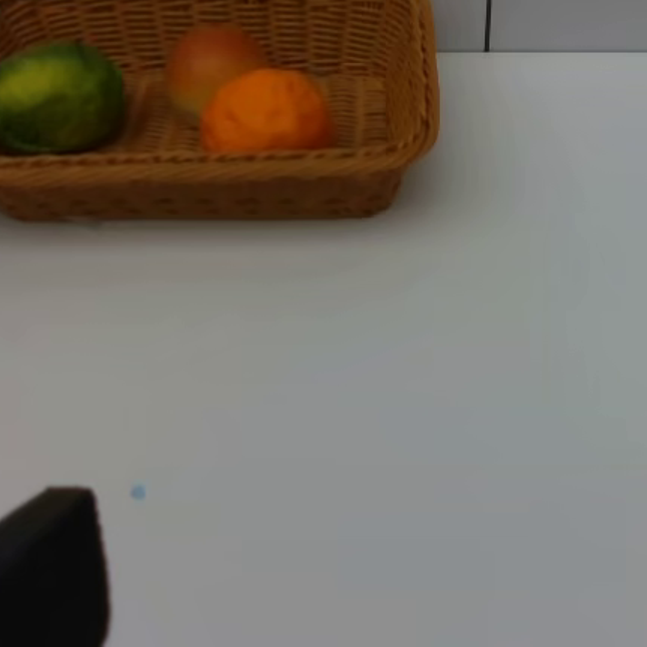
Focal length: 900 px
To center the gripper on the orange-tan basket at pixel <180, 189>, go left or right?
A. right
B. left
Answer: B. left
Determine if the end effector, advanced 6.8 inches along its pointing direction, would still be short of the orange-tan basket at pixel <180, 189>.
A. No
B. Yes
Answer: B. Yes
